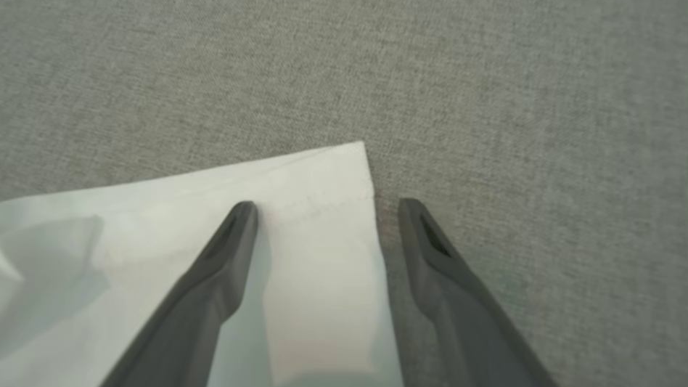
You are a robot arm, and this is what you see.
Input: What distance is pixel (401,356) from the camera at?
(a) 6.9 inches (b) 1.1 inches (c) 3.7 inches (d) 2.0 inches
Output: c
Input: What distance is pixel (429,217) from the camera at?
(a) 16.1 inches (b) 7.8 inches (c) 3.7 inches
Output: c
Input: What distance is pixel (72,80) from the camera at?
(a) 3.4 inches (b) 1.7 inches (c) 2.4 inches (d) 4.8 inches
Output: d
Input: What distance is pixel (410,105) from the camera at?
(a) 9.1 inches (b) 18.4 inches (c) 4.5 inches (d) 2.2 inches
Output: c
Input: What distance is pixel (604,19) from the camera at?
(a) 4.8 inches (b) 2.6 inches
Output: a
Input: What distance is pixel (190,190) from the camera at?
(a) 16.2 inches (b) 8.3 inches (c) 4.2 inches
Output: c
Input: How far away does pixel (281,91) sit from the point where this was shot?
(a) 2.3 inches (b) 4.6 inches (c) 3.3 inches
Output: b
